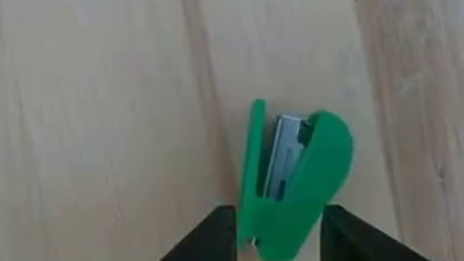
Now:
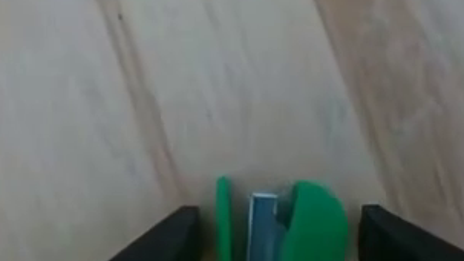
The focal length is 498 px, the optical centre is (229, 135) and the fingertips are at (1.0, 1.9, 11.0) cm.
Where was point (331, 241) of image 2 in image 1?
[338, 158]
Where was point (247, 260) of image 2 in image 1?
[270, 164]
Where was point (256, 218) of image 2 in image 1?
[282, 133]
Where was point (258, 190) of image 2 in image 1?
[286, 112]
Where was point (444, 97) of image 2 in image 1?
[438, 66]
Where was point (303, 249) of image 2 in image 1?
[315, 165]
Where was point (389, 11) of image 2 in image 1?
out of view
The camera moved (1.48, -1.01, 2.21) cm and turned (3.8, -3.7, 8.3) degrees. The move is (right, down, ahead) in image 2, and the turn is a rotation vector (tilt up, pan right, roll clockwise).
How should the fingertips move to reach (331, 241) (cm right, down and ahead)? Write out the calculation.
Same point in image 1: (338, 158)
Lens distortion: small
Without the rotation = (338, 158) rotated by (-3.8, 3.7, -8.3) degrees = (377, 173)
Disparity in y = 173 - 241 = -68 px
Pixels from centre = 173 - 135 = 38 px
Depth = (focal length × move down - pixels from centre × move ahead) / disparity = (498 × (-1.01) - 38 × 2.21) / (-68) = (-502.98 - 83.98) / (-68) = -586.96 / (-68) = 8.6 cm
Right of the camera = (x - centre x) × depth / focal length = (331 - 229) × 8.6 / 498 = 1.8 cm
Down from the camera = (y - centre y) × depth / focal length = (241 - 135) × 8.6 / 498 = 1.8 cm
From the fingertips = (right, down, depth) - fingertips = (1.8, 1.8, 8.6) - (1.0, 1.9, 11.0) = (0.8, -0.1, -2.4) cm
Would closing now pinch that exact spot? yes
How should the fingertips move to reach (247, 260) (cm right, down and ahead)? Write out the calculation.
Same point in image 1: (270, 164)
Lens distortion: small
Without the rotation = (270, 164) rotated by (-3.8, 3.7, -8.3) degrees = (309, 189)
Disparity in y = 189 - 260 = -71 px
Pixels from centre = 189 - 135 = 54 px
Depth = (focal length × move down - pixels from centre × move ahead) / disparity = (498 × (-1.01) - 54 × 2.21) / (-71) = (-502.98 - 119.34) / (-71) = -622.32 / (-71) = 8.8 cm
Right of the camera = (x - centre x) × depth / focal length = (247 - 229) × 8.8 / 498 = 0.3 cm
Down from the camera = (y - centre y) × depth / focal length = (260 - 135) × 8.8 / 498 = 2.2 cm
From the fingertips = (right, down, depth) - fingertips = (0.3, 2.2, 8.8) - (1.0, 1.9, 11.0) = (-0.7, 0.3, -2.2) cm
Would closing now pinch that exact spot? yes
